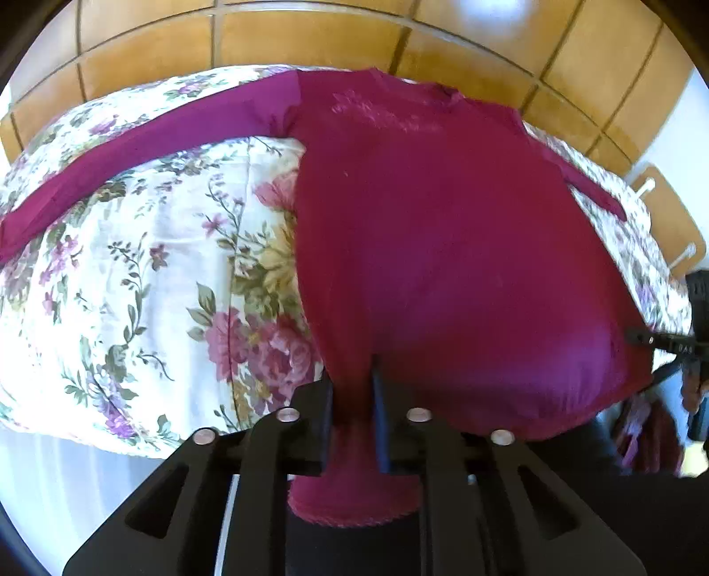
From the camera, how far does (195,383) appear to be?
0.119 meters

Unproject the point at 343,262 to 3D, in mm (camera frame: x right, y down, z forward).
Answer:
(-6, -18, 142)

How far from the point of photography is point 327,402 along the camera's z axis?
0.085m

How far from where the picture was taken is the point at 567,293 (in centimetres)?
17.8

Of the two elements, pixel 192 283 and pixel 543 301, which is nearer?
pixel 192 283

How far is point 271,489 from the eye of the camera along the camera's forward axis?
0.048 m

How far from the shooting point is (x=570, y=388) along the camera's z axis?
0.470ft

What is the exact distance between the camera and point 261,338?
13.5 centimetres

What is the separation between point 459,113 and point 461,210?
0.243 metres

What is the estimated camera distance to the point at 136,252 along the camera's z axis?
0.437 ft

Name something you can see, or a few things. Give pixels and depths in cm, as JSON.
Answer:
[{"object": "shirt", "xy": [442, 248], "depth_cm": 16.4}, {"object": "floral cloth", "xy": [132, 275], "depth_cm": 12.6}]

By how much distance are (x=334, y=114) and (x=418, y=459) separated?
301mm

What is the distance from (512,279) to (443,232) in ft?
0.196

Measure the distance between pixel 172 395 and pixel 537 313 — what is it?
0.756 feet

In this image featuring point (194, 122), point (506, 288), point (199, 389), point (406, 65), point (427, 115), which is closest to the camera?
point (199, 389)

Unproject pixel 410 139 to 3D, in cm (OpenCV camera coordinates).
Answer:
(5.5, -15.3, 23.1)

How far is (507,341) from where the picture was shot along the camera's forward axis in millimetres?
143

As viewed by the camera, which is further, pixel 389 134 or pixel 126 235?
pixel 389 134
